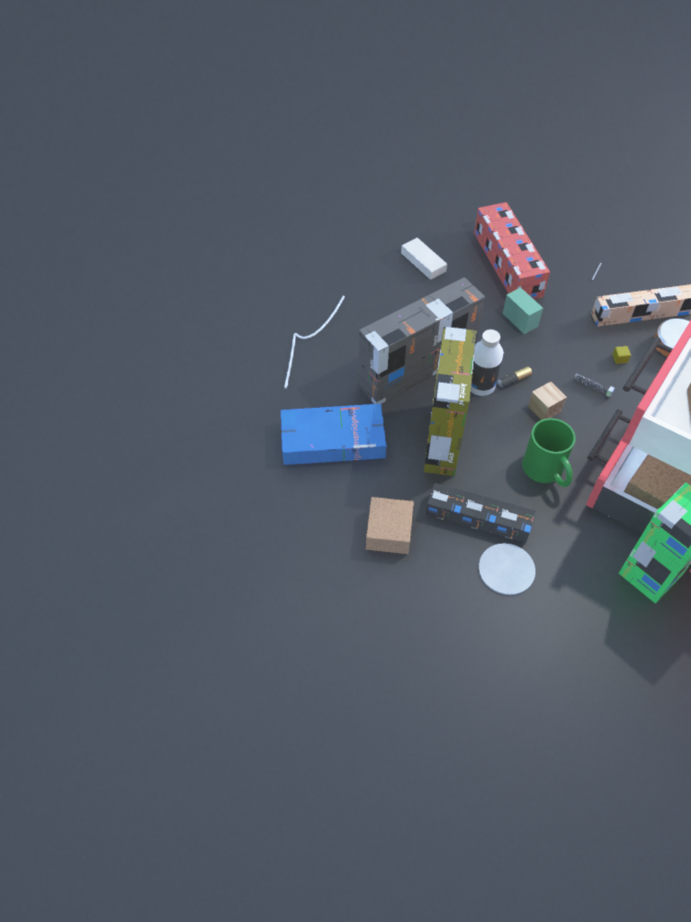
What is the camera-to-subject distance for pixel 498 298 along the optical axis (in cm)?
167.3

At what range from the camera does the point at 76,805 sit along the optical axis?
113.2 centimetres

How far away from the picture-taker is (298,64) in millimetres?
2148

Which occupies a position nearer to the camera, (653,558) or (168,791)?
(168,791)

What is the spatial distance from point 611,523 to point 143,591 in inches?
30.48

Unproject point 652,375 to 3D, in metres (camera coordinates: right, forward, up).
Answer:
(0.580, 1.559, 0.162)

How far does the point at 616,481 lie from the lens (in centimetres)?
141.2

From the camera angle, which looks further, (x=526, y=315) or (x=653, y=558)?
(x=526, y=315)

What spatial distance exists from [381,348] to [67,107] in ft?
3.939

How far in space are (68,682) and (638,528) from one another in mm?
926

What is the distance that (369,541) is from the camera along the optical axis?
1.328 metres

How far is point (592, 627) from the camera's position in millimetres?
1276

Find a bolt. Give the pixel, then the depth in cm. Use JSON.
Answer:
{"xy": [595, 385], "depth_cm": 152.9}

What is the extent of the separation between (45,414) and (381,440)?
2.029 ft

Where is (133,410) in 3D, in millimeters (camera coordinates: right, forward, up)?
(-388, 1514, 93)

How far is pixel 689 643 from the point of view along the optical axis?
1.261m

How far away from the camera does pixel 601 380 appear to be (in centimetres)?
155.2

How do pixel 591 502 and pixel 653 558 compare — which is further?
pixel 591 502
